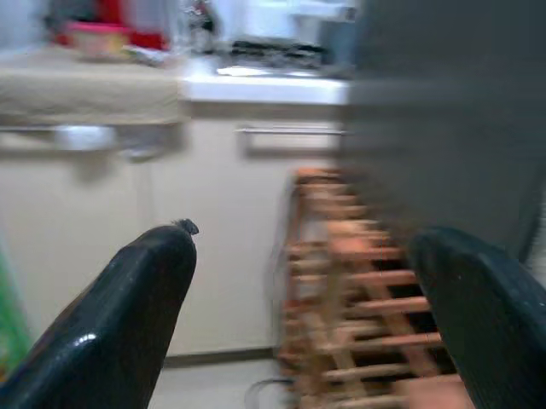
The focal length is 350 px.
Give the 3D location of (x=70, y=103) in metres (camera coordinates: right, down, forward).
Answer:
(-0.341, -0.170, 0.566)

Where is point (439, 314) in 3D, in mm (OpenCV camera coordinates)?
(41, 28, 88)

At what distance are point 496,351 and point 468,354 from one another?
0.033 ft

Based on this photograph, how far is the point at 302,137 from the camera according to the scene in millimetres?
676

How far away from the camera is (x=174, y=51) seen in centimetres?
89.6

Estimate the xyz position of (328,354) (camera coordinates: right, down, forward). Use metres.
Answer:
(0.080, 0.228, 0.534)

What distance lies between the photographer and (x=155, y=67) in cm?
66.4

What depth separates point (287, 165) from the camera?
69.9 cm

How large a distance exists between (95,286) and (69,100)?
0.615m

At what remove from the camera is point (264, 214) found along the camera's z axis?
29.15 inches

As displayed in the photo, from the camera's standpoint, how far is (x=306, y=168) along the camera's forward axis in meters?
0.706

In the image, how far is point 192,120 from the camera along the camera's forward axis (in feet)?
2.096

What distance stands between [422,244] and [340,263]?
14.79 inches

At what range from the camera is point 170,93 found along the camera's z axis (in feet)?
1.930

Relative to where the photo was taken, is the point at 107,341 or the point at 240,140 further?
the point at 240,140

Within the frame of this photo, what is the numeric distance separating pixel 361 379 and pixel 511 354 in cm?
48.6

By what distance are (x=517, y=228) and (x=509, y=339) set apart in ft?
0.823

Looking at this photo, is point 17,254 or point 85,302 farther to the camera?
point 17,254

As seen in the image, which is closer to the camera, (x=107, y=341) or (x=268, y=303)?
(x=107, y=341)

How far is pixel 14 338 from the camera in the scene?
74.4 cm

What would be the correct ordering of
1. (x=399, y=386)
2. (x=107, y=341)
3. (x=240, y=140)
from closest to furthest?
(x=107, y=341) < (x=399, y=386) < (x=240, y=140)

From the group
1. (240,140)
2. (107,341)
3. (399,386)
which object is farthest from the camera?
(240,140)

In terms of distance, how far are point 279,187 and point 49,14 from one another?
29.05 inches
